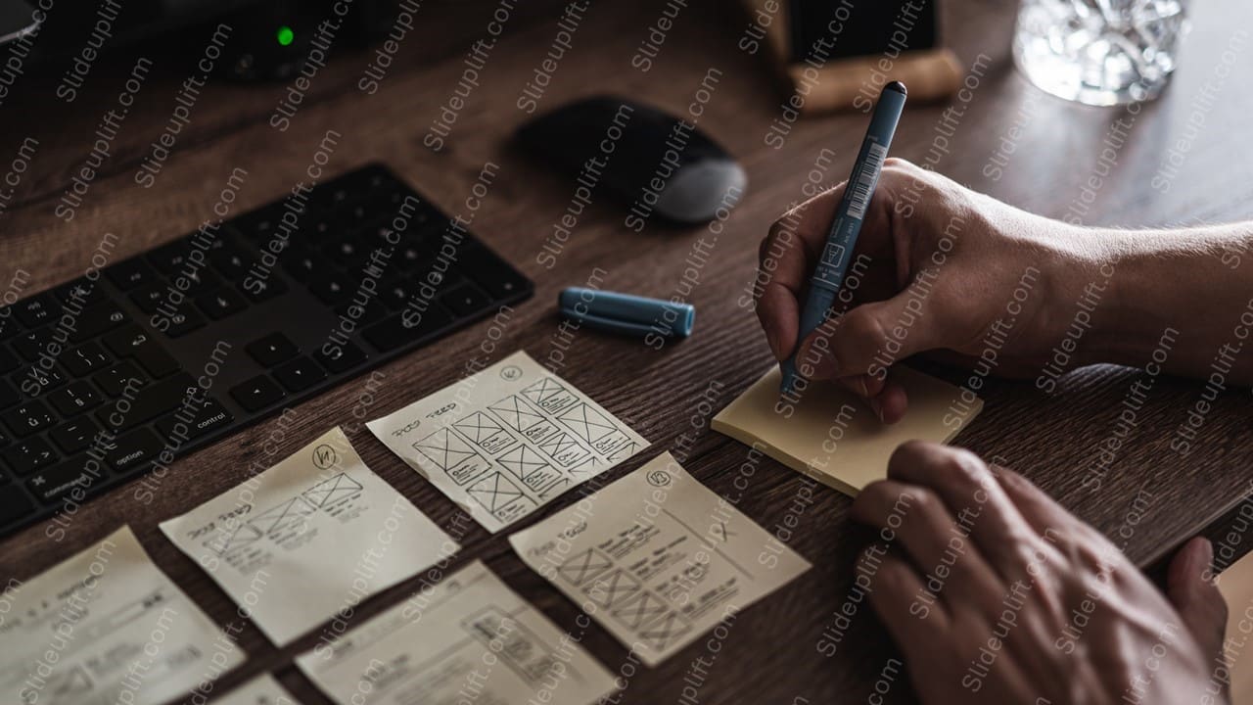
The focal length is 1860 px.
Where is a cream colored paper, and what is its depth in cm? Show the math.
Location: (657, 558)
Opposite edges: (509, 540), (807, 568)
Size in the image = sqrt((807 - 509)^2 + (568 - 540)^2) = 299 px
Real size: about 10.6 cm
Distance from the camera = focal length * real size / size in the image = 1860 * 10.6 / 299 = 65.9 cm
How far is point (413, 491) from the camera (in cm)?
68.6
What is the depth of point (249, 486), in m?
0.683
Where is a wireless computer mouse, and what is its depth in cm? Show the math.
Location: (638, 159)
Opposite edges: (528, 123), (741, 193)
Size in the image = sqrt((741 - 528)^2 + (193 - 123)^2) = 224 px
Real size: about 10.2 cm
Distance from the camera = focal length * real size / size in the image = 1860 * 10.2 / 224 = 84.7 cm
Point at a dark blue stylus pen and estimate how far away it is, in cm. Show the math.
Location: (847, 221)
Opposite edges: (784, 392), (898, 80)
Size in the image = sqrt((898 - 784)^2 + (392 - 80)^2) = 332 px
Real size: about 12.7 cm
Distance from the camera = focal length * real size / size in the image = 1860 * 12.7 / 332 = 71.2 cm
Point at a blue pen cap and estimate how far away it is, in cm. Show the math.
Location: (626, 312)
Opposite edges: (556, 302), (693, 322)
Size in the image = sqrt((693 - 556)^2 + (322 - 302)^2) = 138 px
Real size: about 5.6 cm
Distance from the camera = focal length * real size / size in the image = 1860 * 5.6 / 138 = 75.5 cm
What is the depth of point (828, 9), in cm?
92.0
